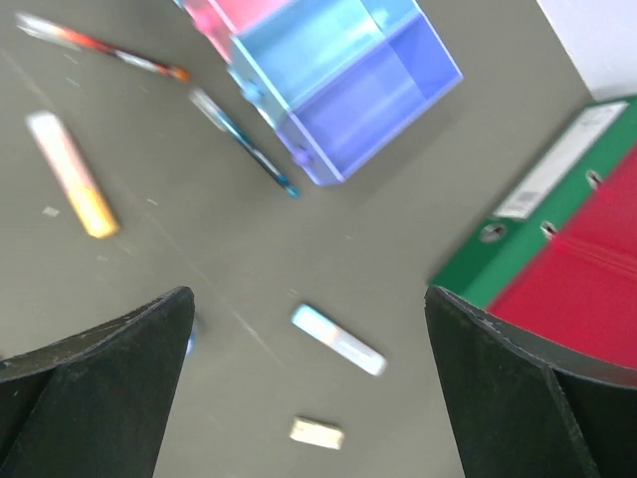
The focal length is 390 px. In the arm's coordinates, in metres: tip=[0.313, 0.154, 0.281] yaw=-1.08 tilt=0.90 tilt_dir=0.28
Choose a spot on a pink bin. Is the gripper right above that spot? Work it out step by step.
Pink bin: pixel (220, 19)
Going straight down, the gripper lands at: (245, 261)
Error right in the picture ≈ -0.029 m
Error up in the picture ≈ 0.206 m
Picture right, in the arm's axes = (cos(yaw), sin(yaw)) = (cos(-1.08), sin(-1.08)) = (0.471, -0.882)
Picture up, in the arm's axes = (-sin(yaw), cos(yaw)) = (0.882, 0.471)
Move = error right × picture right + error up × picture up = -0.029 × (0.471, -0.882) + 0.206 × (0.882, 0.471) = (0.168, 0.123) m
Target = tip + move = (0.313, 0.154) + (0.168, 0.123) = (0.481, 0.277) m
Distance to move = √(0.168² + 0.123²) = 0.208 m
Lined up (within 0.02 m)? 0.208 ≥ 0.02, so no
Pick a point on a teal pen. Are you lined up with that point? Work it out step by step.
Teal pen: pixel (197, 95)
Going straight down, the gripper lands at: (245, 261)
Error right in the picture ≈ -0.049 m
Error up in the picture ≈ 0.167 m
Picture right, in the arm's axes = (cos(yaw), sin(yaw)) = (cos(-1.08), sin(-1.08)) = (0.471, -0.882)
Picture up, in the arm's axes = (-sin(yaw), cos(yaw)) = (0.882, 0.471)
Move = error right × picture right + error up × picture up = -0.049 × (0.471, -0.882) + 0.167 × (0.882, 0.471) = (0.124, 0.122) m
Target = tip + move = (0.313, 0.154) + (0.124, 0.122) = (0.437, 0.276) m
Distance to move = √(0.124² + 0.122²) = 0.174 m
Lined up (within 0.02 m)? 0.174 ≥ 0.02, so no
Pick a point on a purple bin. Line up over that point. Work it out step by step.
Purple bin: pixel (359, 112)
Going straight down, the gripper lands at: (245, 261)
Error right in the picture ≈ 0.121 m
Error up in the picture ≈ 0.163 m
Picture right, in the arm's axes = (cos(yaw), sin(yaw)) = (cos(-1.08), sin(-1.08)) = (0.471, -0.882)
Picture up, in the arm's axes = (-sin(yaw), cos(yaw)) = (0.882, 0.471)
Move = error right × picture right + error up × picture up = 0.121 × (0.471, -0.882) + 0.163 × (0.882, 0.471) = (0.201, -0.030) m
Target = tip + move = (0.313, 0.154) + (0.201, -0.030) = (0.514, 0.124) m
Distance to move = √(0.201² + (-0.030)²) = 0.203 m
Lined up to begin with (within 0.02 m)? 0.203 ≥ 0.02, so no
